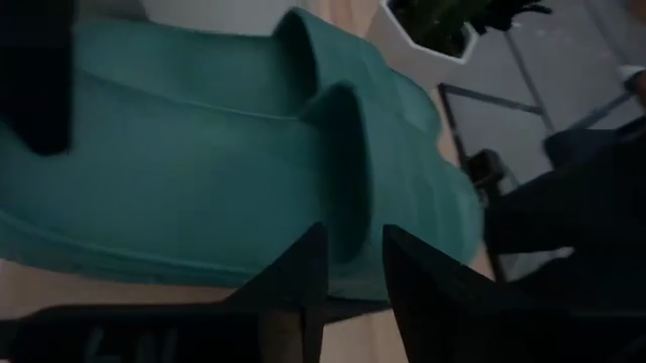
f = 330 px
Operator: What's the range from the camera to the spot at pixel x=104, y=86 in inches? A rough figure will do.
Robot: 6 inches
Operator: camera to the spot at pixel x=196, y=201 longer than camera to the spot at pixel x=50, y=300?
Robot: no
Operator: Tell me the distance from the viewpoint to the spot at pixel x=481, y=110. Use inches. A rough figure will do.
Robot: 84 inches
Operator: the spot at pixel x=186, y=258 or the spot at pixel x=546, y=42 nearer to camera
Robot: the spot at pixel x=186, y=258
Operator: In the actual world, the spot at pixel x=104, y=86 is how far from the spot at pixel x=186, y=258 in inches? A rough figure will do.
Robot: 3 inches
